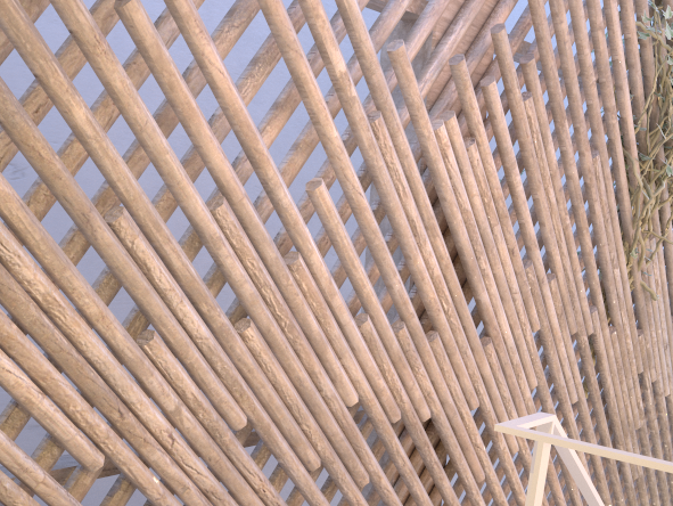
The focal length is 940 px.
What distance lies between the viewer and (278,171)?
65.7 inches

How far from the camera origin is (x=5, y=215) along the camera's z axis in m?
1.27

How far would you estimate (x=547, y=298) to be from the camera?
8.30ft

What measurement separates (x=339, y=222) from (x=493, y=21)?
72 cm

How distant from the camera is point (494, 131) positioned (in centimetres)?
225

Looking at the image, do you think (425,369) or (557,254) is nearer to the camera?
(425,369)

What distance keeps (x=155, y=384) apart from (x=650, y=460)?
0.77 meters

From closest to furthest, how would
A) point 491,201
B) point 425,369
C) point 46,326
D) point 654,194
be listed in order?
point 46,326
point 425,369
point 491,201
point 654,194

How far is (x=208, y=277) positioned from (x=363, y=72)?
470 millimetres

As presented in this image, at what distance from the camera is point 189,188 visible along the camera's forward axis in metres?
1.50

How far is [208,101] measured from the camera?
11.8 ft

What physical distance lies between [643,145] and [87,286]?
1.99 metres

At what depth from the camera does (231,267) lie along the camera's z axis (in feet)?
5.20

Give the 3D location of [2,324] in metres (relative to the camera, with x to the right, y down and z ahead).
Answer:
(-0.42, 0.09, 1.25)

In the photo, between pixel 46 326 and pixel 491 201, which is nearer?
pixel 46 326

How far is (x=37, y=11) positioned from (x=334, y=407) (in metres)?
0.81

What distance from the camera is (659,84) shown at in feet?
9.44

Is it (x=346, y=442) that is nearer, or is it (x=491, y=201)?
(x=346, y=442)

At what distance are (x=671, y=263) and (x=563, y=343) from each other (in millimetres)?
804

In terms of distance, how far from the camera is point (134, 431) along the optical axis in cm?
143

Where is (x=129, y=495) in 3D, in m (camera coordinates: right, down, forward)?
(-0.34, 0.37, 1.50)

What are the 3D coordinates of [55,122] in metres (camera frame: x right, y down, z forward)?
(-0.85, -0.36, 3.18)

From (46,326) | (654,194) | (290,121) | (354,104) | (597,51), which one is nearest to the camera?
(46,326)
